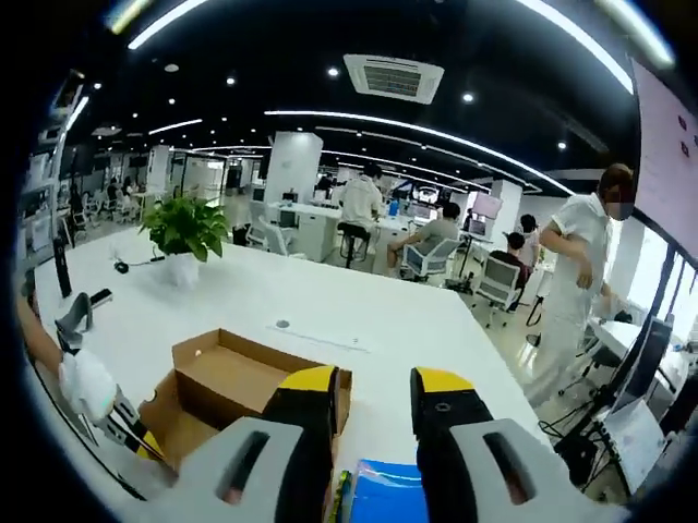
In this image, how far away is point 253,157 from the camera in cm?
498.9

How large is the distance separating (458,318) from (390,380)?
49.8 cm

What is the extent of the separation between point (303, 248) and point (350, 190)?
117.5 centimetres

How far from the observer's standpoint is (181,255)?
0.591m

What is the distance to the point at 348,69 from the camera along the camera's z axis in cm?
167.1

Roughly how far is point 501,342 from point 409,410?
2.431 m

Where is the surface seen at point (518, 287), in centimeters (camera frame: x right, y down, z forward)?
(176.0, 24.1, 224.9)

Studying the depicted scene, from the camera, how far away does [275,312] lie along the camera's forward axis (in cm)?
66.2

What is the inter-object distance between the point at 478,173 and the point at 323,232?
13.455 feet

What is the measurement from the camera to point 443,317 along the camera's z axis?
0.857 m

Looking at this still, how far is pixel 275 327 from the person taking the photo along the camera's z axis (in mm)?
592

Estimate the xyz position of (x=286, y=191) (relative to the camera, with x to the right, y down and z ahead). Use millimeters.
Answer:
(-1913, -1789, 5035)

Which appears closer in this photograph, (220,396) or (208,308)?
(220,396)

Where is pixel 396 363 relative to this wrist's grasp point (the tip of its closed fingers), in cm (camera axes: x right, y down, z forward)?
(6.5, 19.6, 42.9)

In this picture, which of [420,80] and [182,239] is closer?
[182,239]

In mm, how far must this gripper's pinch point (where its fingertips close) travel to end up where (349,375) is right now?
312

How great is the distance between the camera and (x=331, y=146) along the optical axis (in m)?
5.097

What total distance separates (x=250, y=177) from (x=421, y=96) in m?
4.822

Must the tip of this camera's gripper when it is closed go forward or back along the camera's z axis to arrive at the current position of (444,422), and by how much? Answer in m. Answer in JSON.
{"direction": "back", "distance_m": 0.065}

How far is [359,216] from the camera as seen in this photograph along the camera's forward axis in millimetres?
2662

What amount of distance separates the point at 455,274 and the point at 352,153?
3.660m

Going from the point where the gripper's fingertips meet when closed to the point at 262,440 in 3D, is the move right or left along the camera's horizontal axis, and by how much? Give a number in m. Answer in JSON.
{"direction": "left", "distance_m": 0.045}

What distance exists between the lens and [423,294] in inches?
41.46

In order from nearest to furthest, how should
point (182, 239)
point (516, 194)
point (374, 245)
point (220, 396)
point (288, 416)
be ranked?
point (288, 416)
point (220, 396)
point (182, 239)
point (374, 245)
point (516, 194)

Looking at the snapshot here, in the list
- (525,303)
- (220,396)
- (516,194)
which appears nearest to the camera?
(220,396)

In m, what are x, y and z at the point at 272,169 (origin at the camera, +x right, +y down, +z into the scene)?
(-2.257, -2.315, 4.810)
